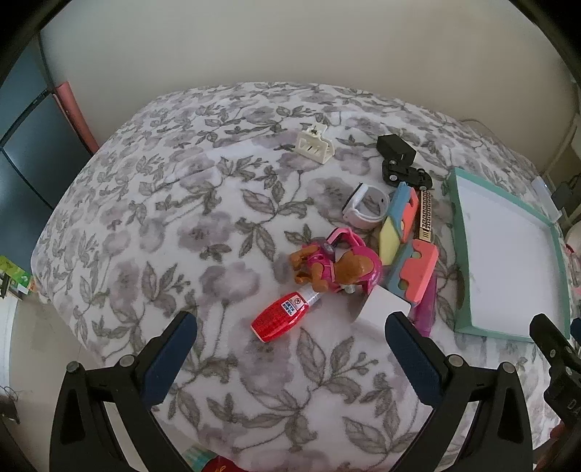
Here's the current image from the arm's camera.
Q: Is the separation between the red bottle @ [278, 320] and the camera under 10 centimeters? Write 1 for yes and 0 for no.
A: 0
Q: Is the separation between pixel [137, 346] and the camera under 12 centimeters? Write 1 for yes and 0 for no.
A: 0
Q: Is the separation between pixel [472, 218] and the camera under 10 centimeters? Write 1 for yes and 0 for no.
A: 0
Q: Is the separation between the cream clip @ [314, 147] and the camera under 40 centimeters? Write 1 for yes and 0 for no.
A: 1
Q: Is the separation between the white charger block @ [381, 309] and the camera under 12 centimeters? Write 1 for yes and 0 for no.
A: 0
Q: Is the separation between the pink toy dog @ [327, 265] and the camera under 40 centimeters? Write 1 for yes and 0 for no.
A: 1
